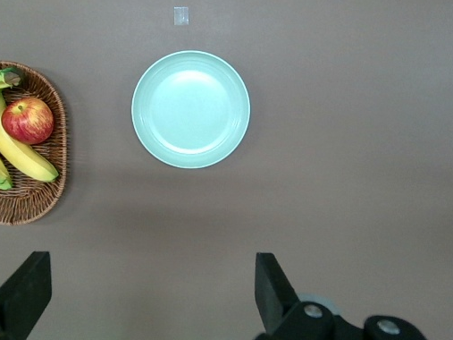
Question: Which half of the picture would contain the red-yellow apple at 27,118, right or left, after a flip that keeps the top and bottom edges where they are?
A: right
B: left
Answer: A

Question: If only a small saucer is free to put one down on, which would fit on it less easily, the red-yellow apple at 27,118 or the mint-green plate at 189,103?
A: the red-yellow apple
B: the mint-green plate
Answer: B

Question: If the brown wicker basket at 31,199 slid sideways at a constant speed, which way, left or right, would get it out of the photo sooner?
A: left
B: right
Answer: A

